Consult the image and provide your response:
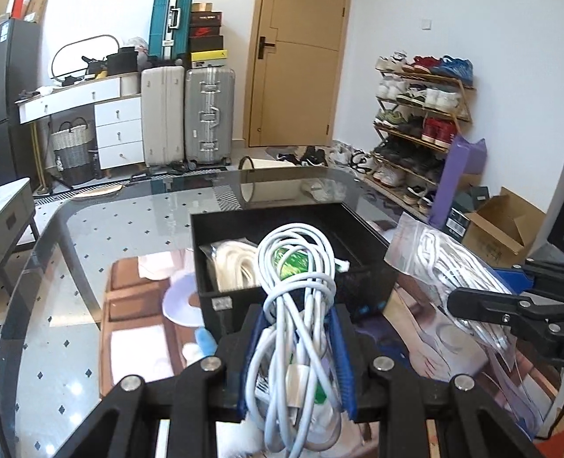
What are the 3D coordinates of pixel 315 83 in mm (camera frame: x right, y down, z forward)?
(303, -1405, 2318)

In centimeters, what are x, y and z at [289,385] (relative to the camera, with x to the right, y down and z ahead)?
(0.2, 4.8, 7.3)

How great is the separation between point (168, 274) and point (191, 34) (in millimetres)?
1928

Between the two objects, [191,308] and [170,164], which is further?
[170,164]

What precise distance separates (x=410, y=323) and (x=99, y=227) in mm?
465

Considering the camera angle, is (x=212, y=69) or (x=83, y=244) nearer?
(x=83, y=244)

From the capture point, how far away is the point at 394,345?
22.5cm

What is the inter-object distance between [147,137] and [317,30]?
1781 millimetres

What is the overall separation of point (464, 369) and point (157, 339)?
292 mm

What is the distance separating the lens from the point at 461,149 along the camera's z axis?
3.801ft

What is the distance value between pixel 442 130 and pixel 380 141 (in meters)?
0.822

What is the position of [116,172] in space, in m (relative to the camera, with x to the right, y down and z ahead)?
(-1.212, -0.424, 1.686)

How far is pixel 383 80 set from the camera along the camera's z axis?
1.581 metres

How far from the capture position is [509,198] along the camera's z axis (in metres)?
1.072

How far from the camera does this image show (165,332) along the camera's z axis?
21.9 cm

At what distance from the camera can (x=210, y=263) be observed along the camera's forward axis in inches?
9.51

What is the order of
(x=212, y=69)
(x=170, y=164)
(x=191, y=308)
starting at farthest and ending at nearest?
(x=170, y=164), (x=212, y=69), (x=191, y=308)

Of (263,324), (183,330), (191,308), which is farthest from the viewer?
(191,308)

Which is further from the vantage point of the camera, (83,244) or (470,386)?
(83,244)

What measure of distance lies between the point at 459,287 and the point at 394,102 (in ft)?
5.794

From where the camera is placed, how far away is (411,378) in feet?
0.215

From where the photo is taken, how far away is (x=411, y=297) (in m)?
0.284

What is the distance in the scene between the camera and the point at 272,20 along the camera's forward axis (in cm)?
184.5
